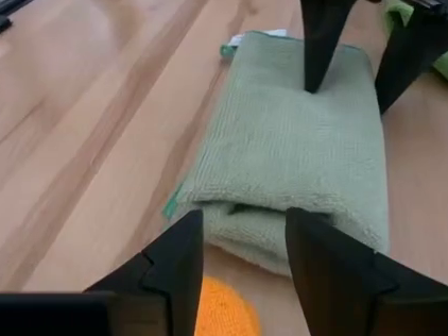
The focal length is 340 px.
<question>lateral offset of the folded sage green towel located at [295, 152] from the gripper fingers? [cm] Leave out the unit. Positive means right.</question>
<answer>3.4</answer>
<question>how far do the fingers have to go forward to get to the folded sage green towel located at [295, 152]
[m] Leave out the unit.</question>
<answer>0.076</answer>
